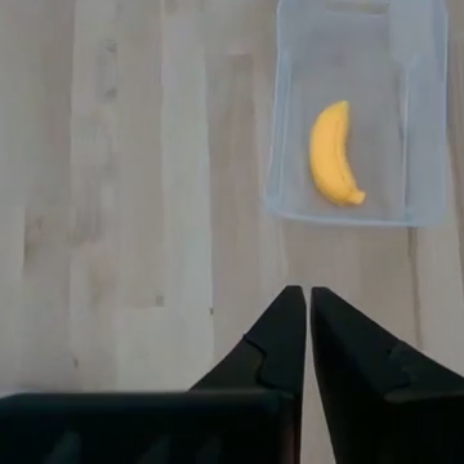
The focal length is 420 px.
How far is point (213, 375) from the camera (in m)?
0.063
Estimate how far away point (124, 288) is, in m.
0.394
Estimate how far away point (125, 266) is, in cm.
39.7
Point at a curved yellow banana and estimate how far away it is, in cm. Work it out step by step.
Position in the image: (335, 182)
Opposite edges: (324, 109), (342, 204)
Apparent span = sqrt((342 - 324)^2 + (204 - 109)^2) = 97 px
Actual span ≈ 8.8 cm
Depth = focal length * actual span / apparent span = 420 * 8.8 / 97 = 38.1 cm
